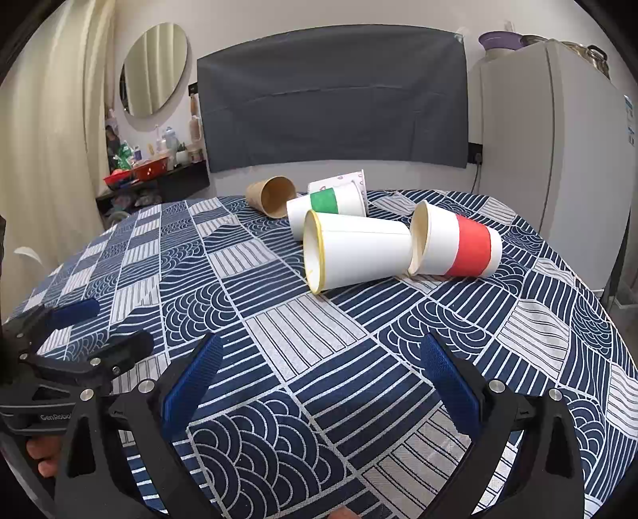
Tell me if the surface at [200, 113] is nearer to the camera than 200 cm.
Yes
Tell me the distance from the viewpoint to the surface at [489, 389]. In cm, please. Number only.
6.0
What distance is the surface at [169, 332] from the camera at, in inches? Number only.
7.4
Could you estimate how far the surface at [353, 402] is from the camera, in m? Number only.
0.133
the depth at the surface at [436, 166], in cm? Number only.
85.5
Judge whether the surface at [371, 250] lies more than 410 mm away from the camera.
No
